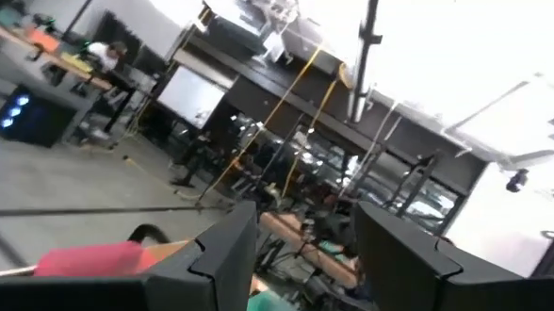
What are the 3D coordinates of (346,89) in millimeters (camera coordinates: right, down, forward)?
(1191, -1139, 5255)

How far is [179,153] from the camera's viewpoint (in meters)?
5.588

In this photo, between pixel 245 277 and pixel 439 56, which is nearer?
pixel 245 277

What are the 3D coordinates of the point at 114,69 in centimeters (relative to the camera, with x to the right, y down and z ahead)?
(-200.8, -106.6, 378.0)

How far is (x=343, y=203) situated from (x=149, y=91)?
14.035 ft

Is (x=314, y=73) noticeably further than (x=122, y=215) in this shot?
Yes

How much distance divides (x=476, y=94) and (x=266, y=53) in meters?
3.232

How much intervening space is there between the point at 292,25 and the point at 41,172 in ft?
11.914

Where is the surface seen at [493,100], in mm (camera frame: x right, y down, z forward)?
(2634, -671, 3683)

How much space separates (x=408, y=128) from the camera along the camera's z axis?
5118mm

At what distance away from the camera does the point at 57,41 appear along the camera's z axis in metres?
3.113

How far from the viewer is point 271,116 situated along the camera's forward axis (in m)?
5.180

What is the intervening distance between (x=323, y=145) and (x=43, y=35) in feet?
12.501

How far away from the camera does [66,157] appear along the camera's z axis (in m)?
3.128

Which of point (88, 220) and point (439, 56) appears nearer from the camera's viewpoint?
point (88, 220)

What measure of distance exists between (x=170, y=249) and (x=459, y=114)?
4.752 meters

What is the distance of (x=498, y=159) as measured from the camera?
480.1cm

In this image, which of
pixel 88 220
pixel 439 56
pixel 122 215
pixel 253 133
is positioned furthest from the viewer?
pixel 253 133

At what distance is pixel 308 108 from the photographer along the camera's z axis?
518.1 centimetres

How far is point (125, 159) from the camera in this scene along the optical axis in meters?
4.327

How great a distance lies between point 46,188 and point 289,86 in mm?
3832

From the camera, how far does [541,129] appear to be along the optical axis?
372.4 cm

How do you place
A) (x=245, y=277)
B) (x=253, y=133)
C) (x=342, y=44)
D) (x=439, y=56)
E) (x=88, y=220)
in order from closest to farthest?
(x=245, y=277), (x=88, y=220), (x=439, y=56), (x=342, y=44), (x=253, y=133)
